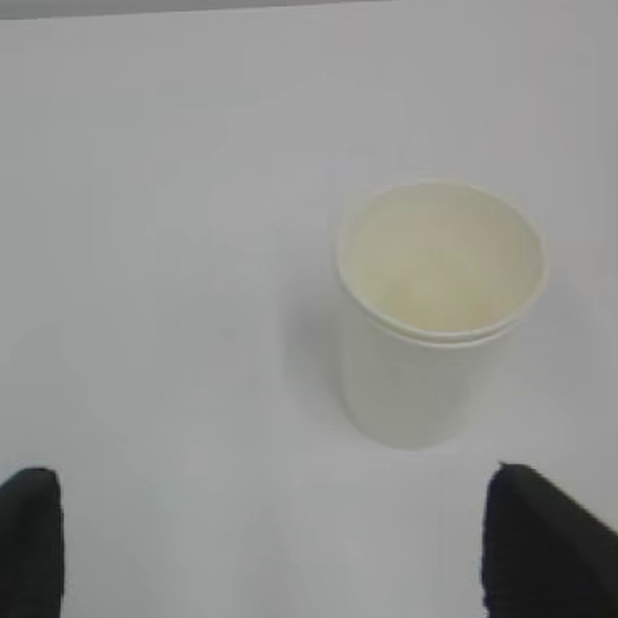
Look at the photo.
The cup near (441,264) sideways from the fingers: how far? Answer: Right: 0.065 meters.
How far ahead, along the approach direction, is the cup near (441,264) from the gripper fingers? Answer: 0.192 meters.
